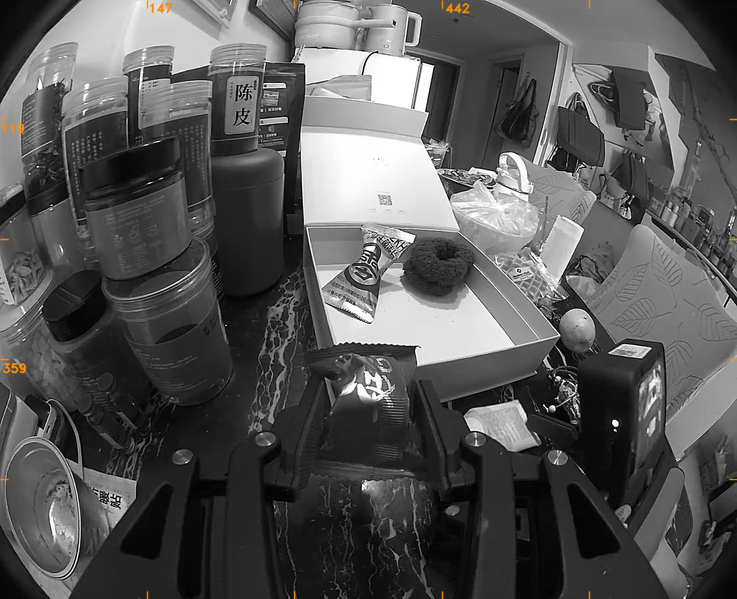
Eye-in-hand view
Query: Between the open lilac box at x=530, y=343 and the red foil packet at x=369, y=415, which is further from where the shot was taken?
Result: the open lilac box
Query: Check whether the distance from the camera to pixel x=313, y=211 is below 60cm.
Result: yes
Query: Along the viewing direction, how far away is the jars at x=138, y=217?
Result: 10.8cm
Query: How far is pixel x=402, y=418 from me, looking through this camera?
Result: 9.3cm
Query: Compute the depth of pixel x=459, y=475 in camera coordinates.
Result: 6.7cm
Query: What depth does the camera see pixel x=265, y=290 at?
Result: 31.2cm
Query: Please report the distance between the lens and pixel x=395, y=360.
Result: 11.8cm
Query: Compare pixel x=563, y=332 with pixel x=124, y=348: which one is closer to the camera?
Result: pixel x=124, y=348
